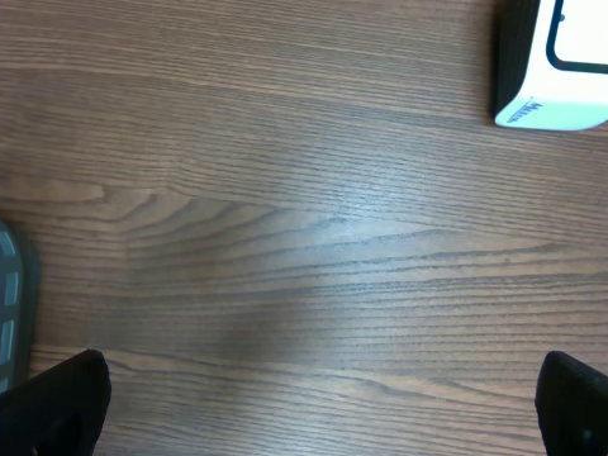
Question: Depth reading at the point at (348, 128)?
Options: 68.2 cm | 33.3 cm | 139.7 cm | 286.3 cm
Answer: 33.3 cm

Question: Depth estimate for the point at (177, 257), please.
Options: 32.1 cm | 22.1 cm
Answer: 32.1 cm

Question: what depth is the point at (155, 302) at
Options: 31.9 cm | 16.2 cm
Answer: 31.9 cm

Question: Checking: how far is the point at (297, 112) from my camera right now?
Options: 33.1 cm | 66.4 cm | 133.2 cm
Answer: 33.1 cm

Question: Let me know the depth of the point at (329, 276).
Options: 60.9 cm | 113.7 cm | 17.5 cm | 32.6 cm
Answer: 32.6 cm

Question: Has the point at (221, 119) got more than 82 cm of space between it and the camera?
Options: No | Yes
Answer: No

